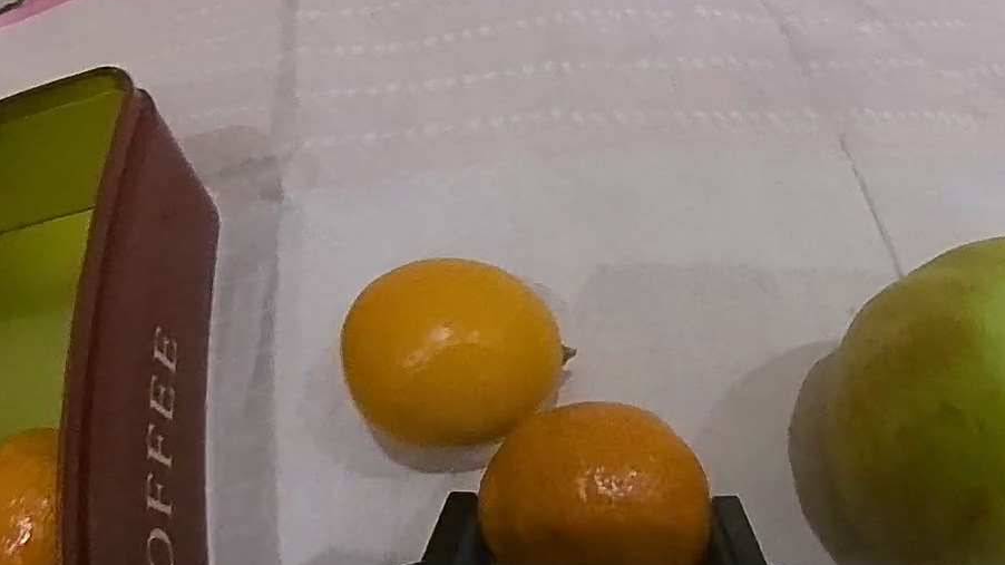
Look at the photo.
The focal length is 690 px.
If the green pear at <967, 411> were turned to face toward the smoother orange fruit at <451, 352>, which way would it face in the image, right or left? Left.
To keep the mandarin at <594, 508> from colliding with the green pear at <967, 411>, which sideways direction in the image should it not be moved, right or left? Right.
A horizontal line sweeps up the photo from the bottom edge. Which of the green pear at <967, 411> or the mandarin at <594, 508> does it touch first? The mandarin.
